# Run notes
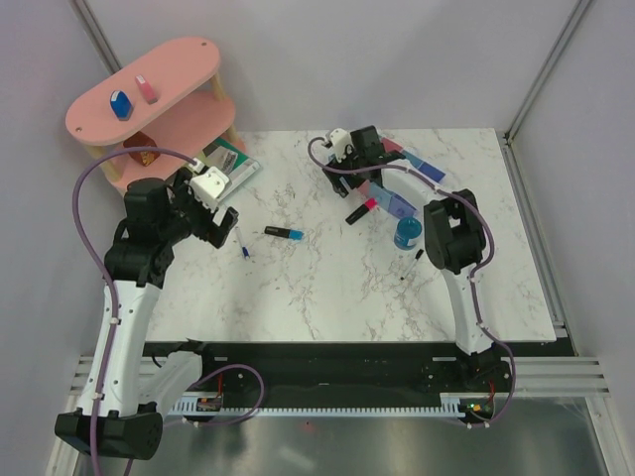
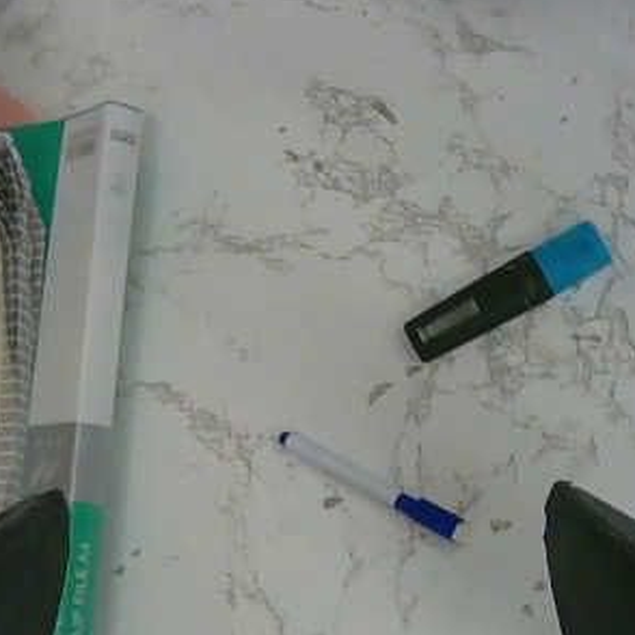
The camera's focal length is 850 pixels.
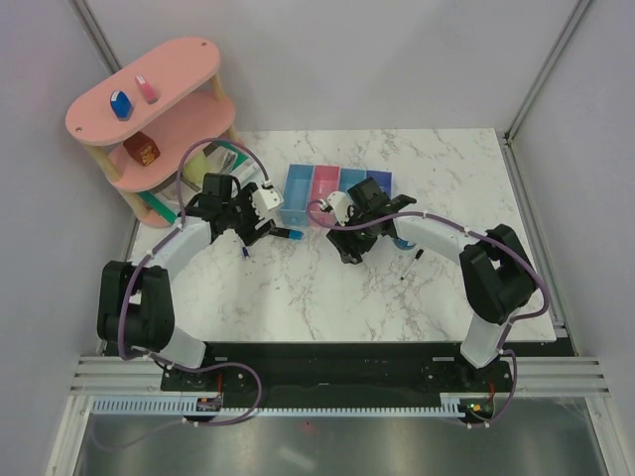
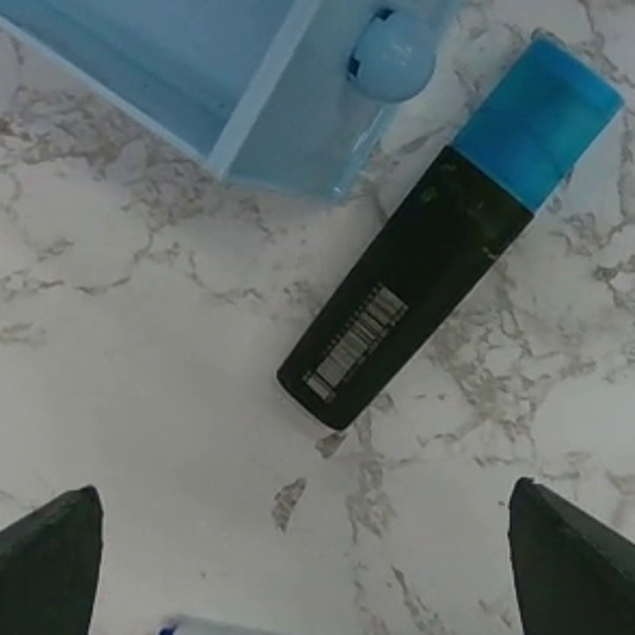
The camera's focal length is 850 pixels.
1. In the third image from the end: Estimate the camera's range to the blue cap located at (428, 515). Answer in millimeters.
408
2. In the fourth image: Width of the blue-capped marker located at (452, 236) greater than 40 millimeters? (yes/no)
no
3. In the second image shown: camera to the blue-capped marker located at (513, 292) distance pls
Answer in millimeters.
418
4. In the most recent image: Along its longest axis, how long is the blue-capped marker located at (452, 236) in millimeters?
104
